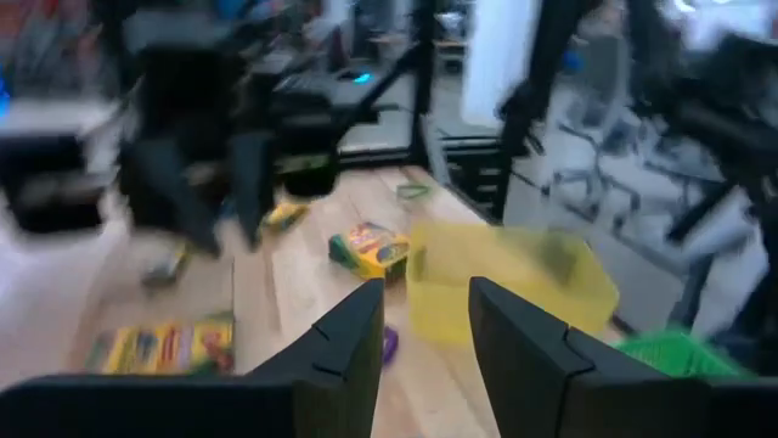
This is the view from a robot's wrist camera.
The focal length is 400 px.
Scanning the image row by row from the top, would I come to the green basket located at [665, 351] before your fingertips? No.
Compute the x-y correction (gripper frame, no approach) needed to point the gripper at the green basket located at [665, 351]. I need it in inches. To center the green basket located at [665, 351] on the tool axis, the gripper moves 8.1 inches to the right and 5.7 inches down.
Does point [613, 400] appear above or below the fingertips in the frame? Point [613, 400] appears below the fingertips in the frame.
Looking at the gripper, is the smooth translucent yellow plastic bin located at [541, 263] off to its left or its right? Should be right.
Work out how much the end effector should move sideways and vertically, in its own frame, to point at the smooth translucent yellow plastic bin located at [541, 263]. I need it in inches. Move 6.4 inches to the right and 5.7 inches down.
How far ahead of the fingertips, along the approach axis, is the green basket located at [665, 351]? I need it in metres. 0.160 metres from the fingertips.
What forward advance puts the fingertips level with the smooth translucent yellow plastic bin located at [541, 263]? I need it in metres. Estimated 0.317 metres.
